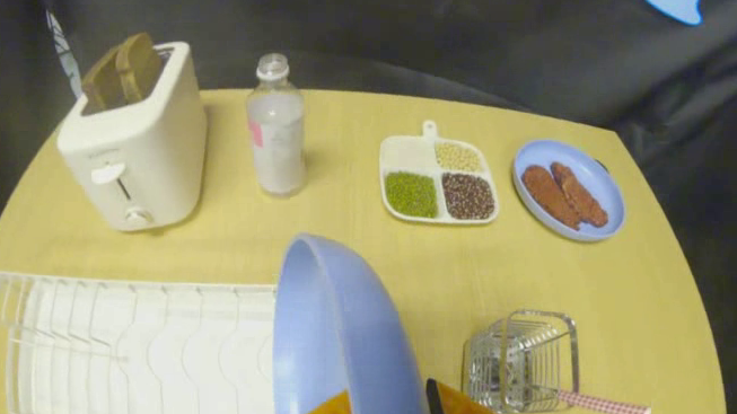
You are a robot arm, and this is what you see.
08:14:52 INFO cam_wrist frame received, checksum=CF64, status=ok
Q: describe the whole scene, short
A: A gripper with orange fingers holds a blue plate beside a white wire dish rack on a light yellow table. Toward the back are a white toaster with bread, a clear bottle with white contents, a divided white dish of small beans or grains, and a blue dish with two reddish-brown pieces of food. A metal wire basket sits at the lower right, and dark sheeting hangs behind the table.
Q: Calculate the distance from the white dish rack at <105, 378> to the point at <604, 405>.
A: 47.0 cm.
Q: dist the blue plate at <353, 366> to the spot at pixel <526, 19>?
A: 70.4 cm.
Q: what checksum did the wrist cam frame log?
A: The logged checksum is CF64.
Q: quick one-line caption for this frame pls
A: A gripper holds a blue plate over a yellow table set with a toaster, a bottle, a divided dish, a plate of food and a white dish rack.
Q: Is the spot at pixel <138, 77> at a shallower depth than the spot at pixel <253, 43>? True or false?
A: True.
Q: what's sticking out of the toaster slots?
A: two brown slices of bread
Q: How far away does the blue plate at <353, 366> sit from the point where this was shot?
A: 8.9 cm.
